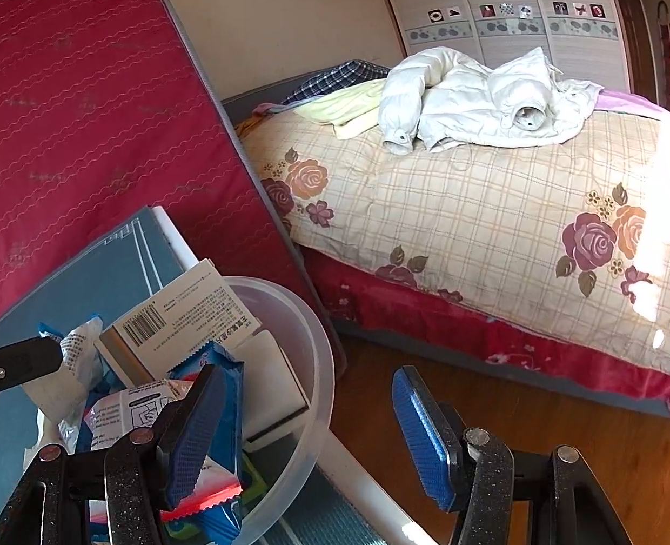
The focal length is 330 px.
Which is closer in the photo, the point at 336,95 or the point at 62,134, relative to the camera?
the point at 62,134

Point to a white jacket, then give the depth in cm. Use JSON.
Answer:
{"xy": [474, 101], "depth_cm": 76.5}

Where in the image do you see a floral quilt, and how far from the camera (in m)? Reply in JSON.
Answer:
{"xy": [495, 219], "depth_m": 0.708}

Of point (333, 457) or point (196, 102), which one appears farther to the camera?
point (196, 102)

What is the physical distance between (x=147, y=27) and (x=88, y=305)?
30.96 inches

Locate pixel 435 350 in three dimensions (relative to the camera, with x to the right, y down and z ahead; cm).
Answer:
(30.4, 23.1, 95.5)

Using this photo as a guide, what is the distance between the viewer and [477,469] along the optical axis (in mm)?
63

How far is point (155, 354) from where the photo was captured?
0.600ft

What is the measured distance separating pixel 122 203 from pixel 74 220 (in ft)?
0.413

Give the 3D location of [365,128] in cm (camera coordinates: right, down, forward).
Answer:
(9.6, -42.5, 92.6)

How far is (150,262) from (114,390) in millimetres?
272

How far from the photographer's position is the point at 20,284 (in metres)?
0.516

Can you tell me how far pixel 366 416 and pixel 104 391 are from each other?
0.841 meters

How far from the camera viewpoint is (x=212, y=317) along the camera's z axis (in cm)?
21.4

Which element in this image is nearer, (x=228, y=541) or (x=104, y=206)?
(x=228, y=541)

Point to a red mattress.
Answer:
[36,133]

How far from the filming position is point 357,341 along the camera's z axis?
1144mm

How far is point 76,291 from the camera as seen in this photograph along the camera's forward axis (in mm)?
415

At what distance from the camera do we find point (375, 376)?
3.316 ft

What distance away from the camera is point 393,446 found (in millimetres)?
801
